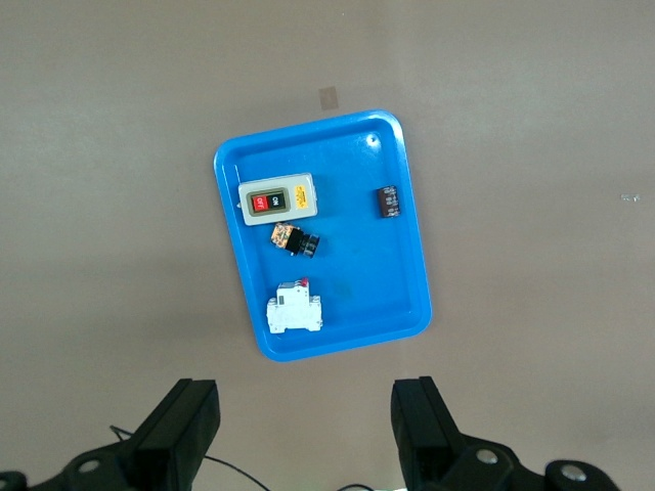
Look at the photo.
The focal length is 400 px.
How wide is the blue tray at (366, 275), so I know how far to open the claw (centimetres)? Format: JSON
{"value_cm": 26.3}
